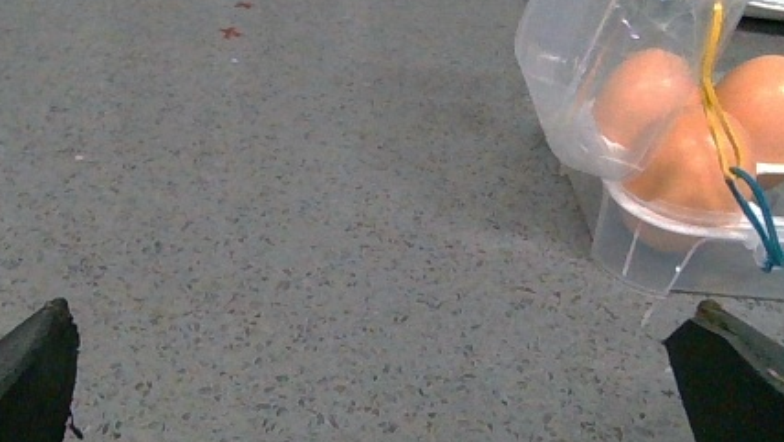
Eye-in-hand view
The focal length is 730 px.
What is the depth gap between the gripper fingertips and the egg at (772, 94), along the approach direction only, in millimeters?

about 174 millimeters

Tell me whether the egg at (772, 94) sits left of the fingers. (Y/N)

N

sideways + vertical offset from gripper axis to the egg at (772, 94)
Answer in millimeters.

right: 166 millimeters / down: 41 millimeters

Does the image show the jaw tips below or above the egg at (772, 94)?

below

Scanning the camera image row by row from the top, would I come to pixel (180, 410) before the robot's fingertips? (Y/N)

N

